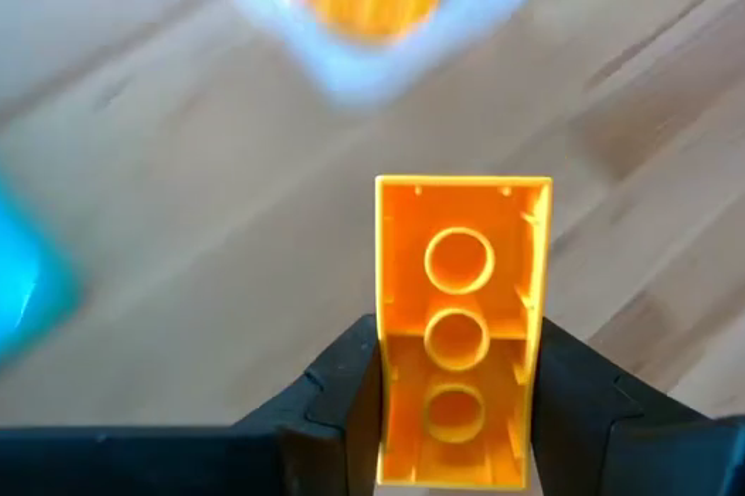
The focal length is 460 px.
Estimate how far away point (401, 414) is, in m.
0.093
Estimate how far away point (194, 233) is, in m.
0.188
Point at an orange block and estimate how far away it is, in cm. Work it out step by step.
Position in the image: (461, 226)
Edge pixels: (378, 331), (538, 333)
Apparent size = √((538 − 378)² + (333 − 331)²) = 160 px
Real size ≈ 3.0 cm
Distance = focal length × real size ÷ apparent size = 460 × 3.0 ÷ 160 = 8.6 cm
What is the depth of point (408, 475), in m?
0.092
